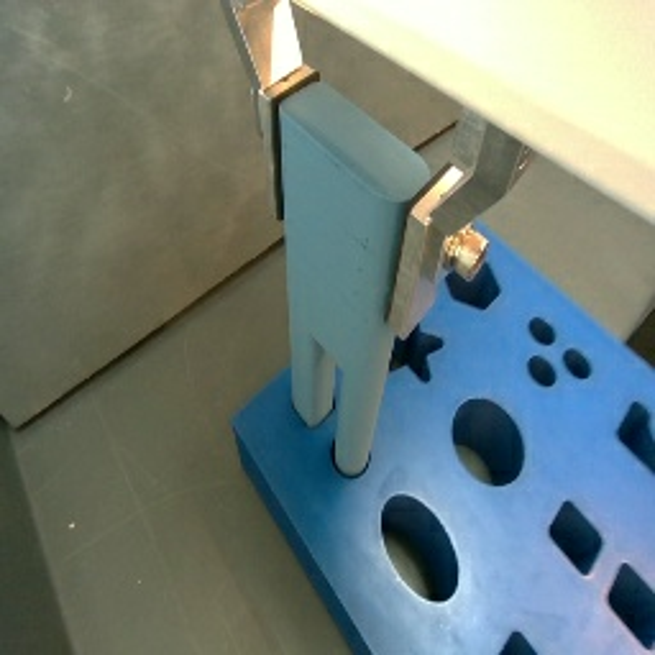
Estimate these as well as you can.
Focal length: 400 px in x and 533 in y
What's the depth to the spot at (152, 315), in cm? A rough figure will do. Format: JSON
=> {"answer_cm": 32}
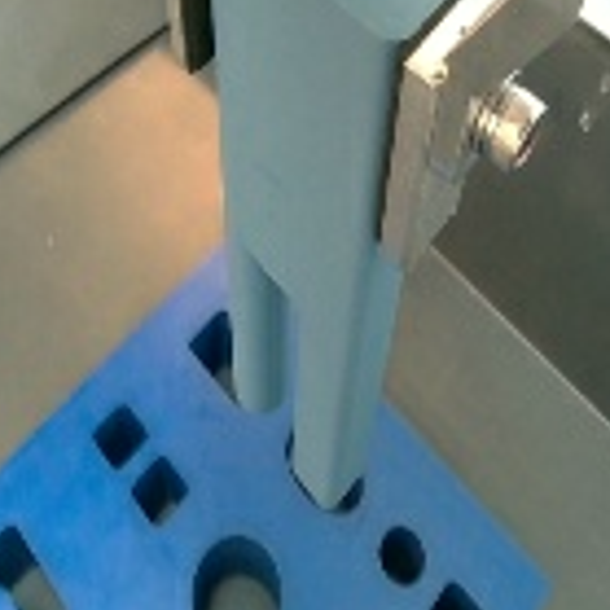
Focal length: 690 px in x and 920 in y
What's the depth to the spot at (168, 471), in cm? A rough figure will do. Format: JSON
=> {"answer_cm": 37}
